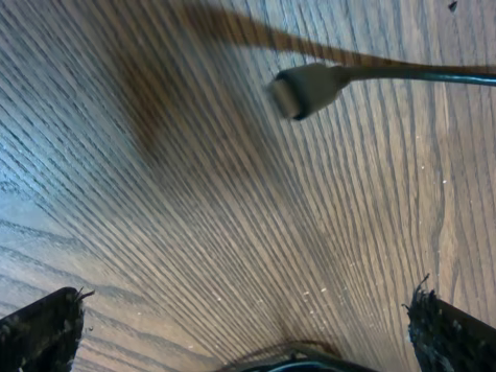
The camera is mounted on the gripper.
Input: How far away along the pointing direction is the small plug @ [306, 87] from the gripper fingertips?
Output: Approximately 2.2 inches.
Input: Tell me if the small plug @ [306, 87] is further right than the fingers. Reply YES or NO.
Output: YES
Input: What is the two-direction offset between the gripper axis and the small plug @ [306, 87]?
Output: Right: 0.8 inches and up: 2.0 inches.
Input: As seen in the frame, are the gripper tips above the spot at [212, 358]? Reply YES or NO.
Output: YES.
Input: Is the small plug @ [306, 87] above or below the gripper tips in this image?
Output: Above.
